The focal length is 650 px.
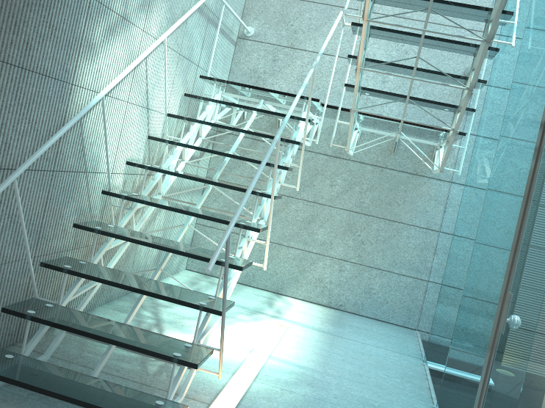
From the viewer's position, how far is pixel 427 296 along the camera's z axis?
16.4 feet

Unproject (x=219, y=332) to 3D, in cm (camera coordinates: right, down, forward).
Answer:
(-32, 77, 394)

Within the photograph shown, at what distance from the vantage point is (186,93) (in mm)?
4131

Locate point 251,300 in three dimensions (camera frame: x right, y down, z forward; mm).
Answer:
(-160, 731, 4979)

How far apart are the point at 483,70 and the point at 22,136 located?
9.75ft

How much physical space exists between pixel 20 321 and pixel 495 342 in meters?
2.05

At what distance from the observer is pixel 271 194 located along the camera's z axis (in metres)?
3.11

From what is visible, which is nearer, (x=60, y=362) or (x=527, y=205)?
(x=527, y=205)

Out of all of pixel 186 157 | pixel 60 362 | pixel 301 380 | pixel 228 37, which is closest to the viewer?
pixel 60 362

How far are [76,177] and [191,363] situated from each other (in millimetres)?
1212

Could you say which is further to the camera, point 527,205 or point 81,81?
point 81,81

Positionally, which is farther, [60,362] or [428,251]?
[428,251]

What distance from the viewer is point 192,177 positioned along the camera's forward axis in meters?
3.41

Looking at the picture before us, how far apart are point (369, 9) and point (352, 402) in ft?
6.60

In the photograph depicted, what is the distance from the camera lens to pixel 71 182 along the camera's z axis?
10.3 ft

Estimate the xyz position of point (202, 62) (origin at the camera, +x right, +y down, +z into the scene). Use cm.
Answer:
(-51, -103, 467)

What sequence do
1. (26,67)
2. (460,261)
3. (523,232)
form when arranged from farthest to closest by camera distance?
(460,261) > (26,67) > (523,232)

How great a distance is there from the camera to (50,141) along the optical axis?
2.65m

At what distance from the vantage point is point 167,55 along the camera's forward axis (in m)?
3.96

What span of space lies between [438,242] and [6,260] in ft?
10.9

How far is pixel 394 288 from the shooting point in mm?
5282

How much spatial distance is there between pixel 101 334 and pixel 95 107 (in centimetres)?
119

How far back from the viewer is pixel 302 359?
377 cm
